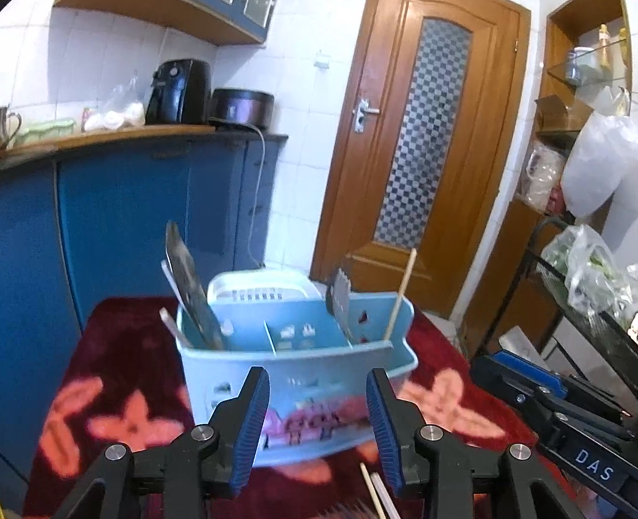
From where this photo was taken, how far away is the caddy @ (296, 393)? Reply in plain English.
Answer:
It's 19.2cm away.
Is the red cloth @ (122, 354) at less than 10cm from the camera? (Y/N)
Answer:
N.
Say how far the wooden door @ (424, 123) is from the red cloth @ (122, 354). Reply in plain English.
Answer:
Approximately 150.1cm.
how much behind pixel (162, 78) is pixel (375, 109)
Reply in plain English.
Answer:
My estimate is 46.9cm.
From this vantage point, how far off is the wooden door @ (424, 123)? Reply in plain English.
Answer:
Maybe 132.5cm.
Can you estimate how far the caddy @ (296, 393) is from pixel (562, 216)? Reply in plain English.
Answer:
Best guess: 118.3cm.
Could you estimate how far pixel (308, 239) is from the camera? Reply in plain English.
Answer:
170.4cm.
